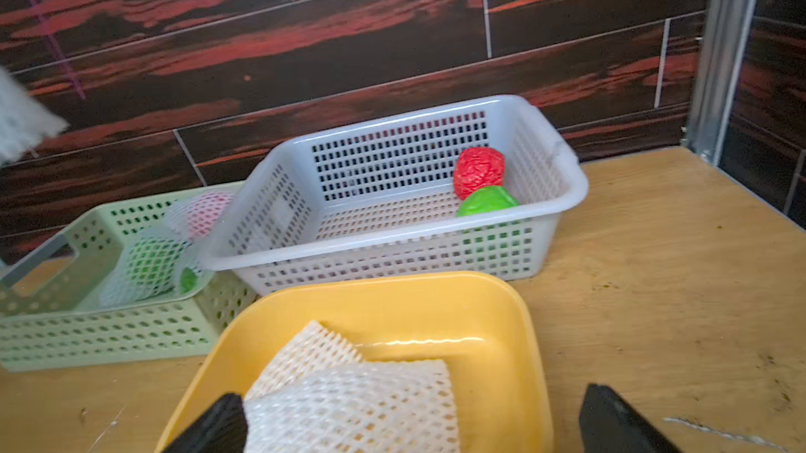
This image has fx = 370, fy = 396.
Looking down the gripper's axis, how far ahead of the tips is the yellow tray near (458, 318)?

approx. 0.183 meters

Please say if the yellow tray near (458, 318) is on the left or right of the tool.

right

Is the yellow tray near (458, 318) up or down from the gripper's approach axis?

down

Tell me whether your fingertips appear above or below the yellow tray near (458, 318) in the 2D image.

below

